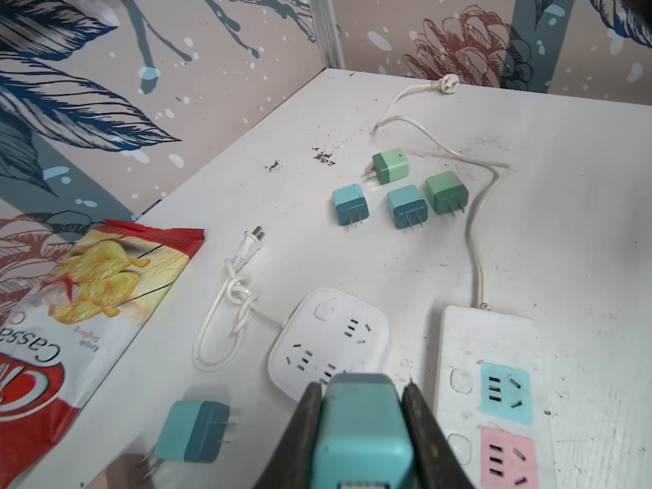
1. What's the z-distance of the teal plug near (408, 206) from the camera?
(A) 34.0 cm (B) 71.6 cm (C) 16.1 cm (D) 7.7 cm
(A) 34.0 cm
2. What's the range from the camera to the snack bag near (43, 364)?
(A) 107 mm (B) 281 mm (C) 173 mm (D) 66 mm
(B) 281 mm
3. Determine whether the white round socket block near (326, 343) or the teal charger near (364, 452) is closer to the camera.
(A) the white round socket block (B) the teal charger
(B) the teal charger
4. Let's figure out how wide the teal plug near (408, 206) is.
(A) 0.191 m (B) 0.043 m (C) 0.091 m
(B) 0.043 m
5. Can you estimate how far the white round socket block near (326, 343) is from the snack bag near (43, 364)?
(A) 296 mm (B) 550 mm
(A) 296 mm
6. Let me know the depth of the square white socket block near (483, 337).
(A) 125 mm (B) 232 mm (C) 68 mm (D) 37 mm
(B) 232 mm
